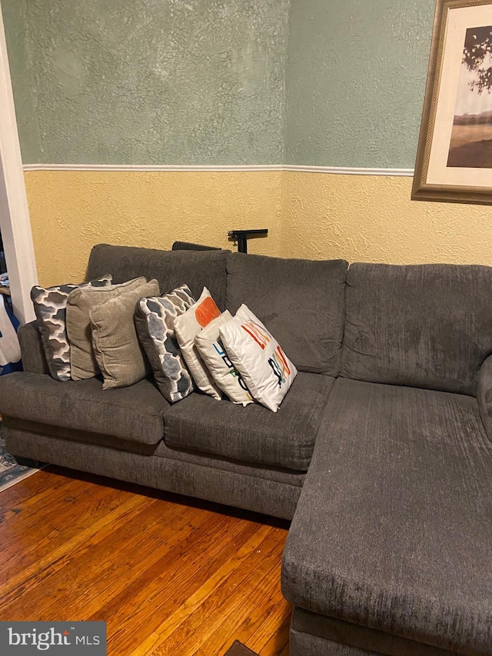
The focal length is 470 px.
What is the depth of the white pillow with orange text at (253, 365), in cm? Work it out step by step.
Edge pixels: (227, 322), (283, 400)
Real span ≈ 35.8 cm
Span in pixels = √((283 − 227)² + (400 − 322)²) = 96 px
Distance = focal length × real span ÷ span in pixels = 470 × 35.8 ÷ 96 = 175.3 cm
